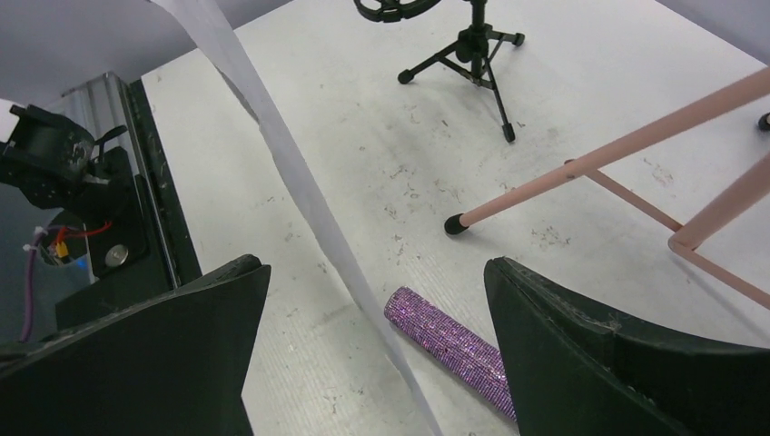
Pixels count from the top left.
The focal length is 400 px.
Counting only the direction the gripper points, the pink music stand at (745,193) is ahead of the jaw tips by 10 centimetres.
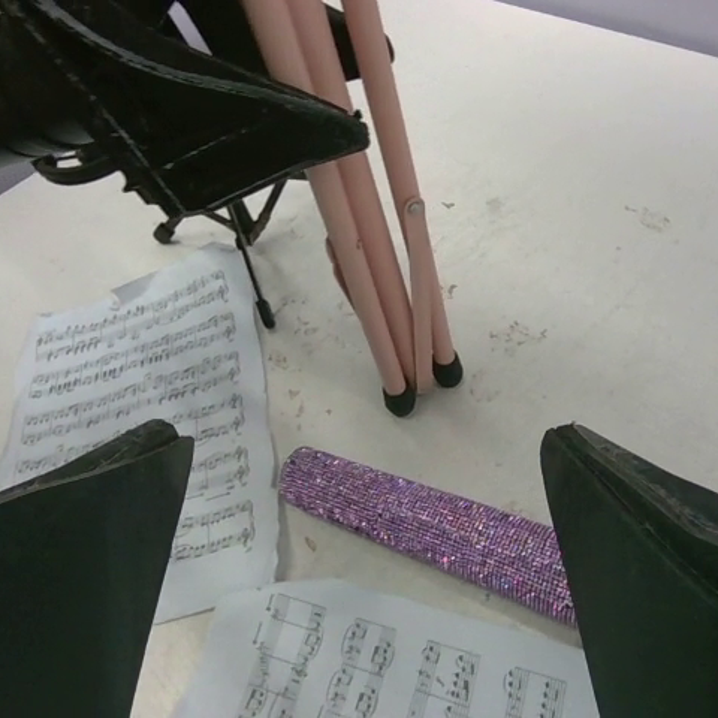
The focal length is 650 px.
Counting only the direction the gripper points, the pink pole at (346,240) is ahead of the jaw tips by 15 centimetres.
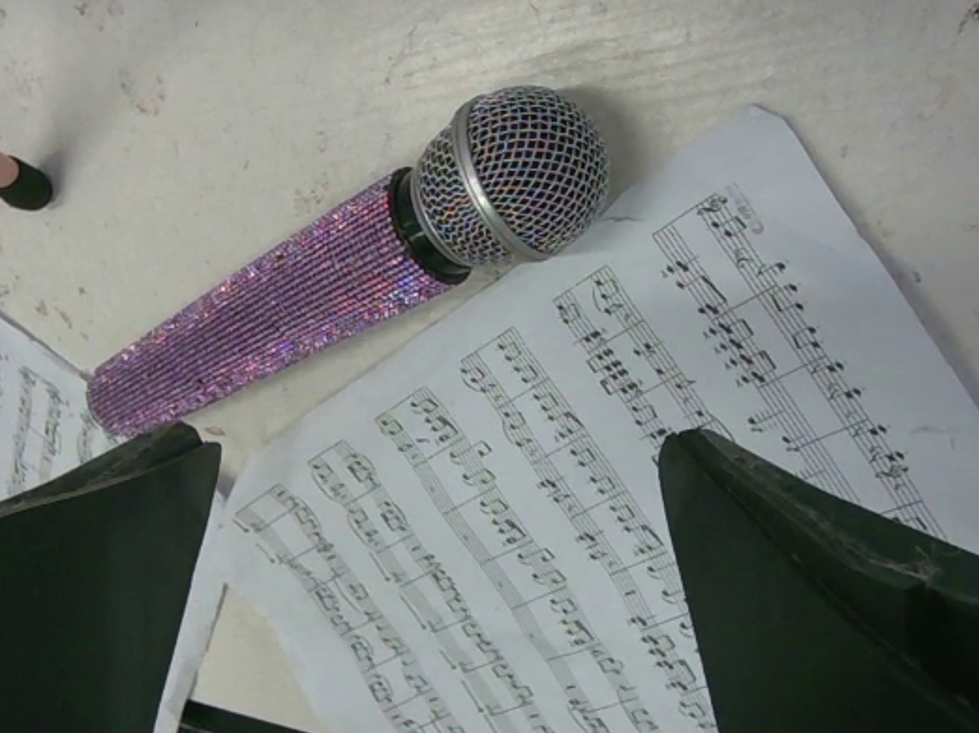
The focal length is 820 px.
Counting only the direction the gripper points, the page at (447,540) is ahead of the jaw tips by 6 centimetres.
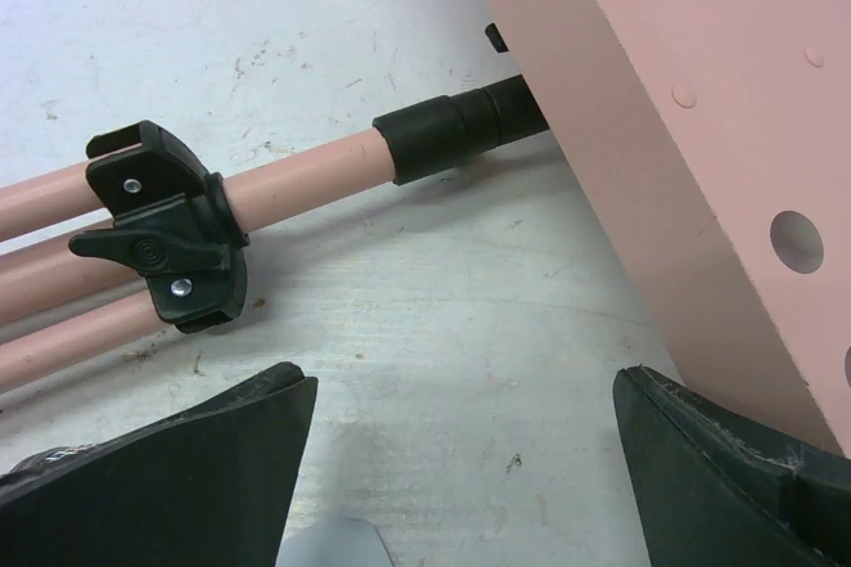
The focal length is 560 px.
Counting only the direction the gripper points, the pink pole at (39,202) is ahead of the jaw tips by 4 centimetres.
